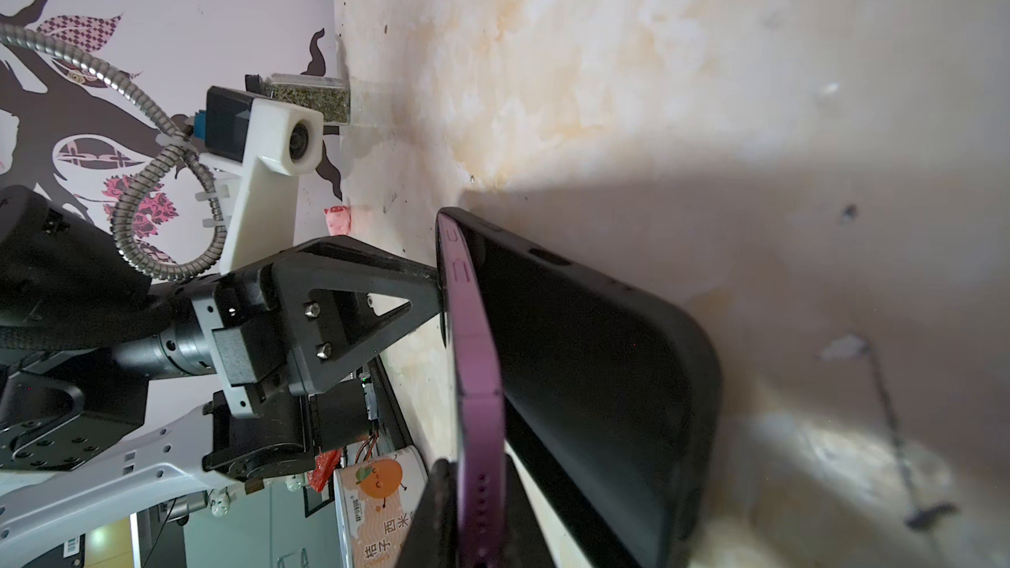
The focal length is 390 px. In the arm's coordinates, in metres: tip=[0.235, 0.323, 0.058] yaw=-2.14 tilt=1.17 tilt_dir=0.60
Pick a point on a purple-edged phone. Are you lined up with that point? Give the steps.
Purple-edged phone: at (483, 499)
Spot straight below the gripper: (609, 431)
Gap right in the picture ≈ 0.026 m (measured in the arm's xy plane; from this camera angle, the point appears left of the landing spot)
Gap up in the picture ≈ 0.014 m (measured in the arm's xy plane; from this camera angle, the point appears below the landing spot)
Picture right, in the arm's axes = (cos(yaw), sin(yaw)) = (cos(-2.14), sin(-2.14)) = (-0.539, -0.842)
Picture up, in the arm's axes = (-sin(yaw), cos(yaw)) = (0.842, -0.539)
Move = gap right × picture right + gap up × picture up = 0.026 × (-0.539, -0.842) + 0.014 × (0.842, -0.539) = (-0.002, -0.029) m
Target = tip + move = (0.235, 0.323) + (-0.002, -0.029) = (0.233, 0.294) m
Distance to move = √((-0.002)² + (-0.029)²) = 0.029 m
Lined up (within 0.02 m)? 0.029 ≥ 0.02, so no
